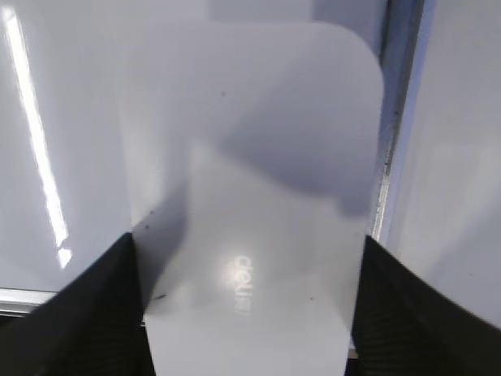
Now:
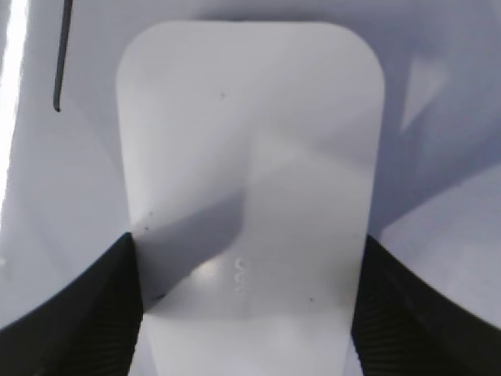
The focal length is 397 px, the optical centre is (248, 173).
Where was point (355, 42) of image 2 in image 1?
moved
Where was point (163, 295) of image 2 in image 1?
moved
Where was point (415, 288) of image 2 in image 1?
on the gripper
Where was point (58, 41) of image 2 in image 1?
out of view
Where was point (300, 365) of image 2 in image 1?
out of view
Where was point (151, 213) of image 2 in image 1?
moved
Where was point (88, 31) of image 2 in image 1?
out of view
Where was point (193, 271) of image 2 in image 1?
moved
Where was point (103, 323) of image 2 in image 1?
on the gripper
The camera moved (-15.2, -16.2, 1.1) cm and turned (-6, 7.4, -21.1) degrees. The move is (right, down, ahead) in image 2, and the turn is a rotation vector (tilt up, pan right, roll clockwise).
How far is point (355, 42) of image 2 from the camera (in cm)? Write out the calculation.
Same point in image 1: it moved, so can't triangulate
Depth by eye ≈ 8.6 cm
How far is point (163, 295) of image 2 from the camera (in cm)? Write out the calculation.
Same point in image 1: it moved, so can't triangulate
Depth by eye ≈ 11.2 cm
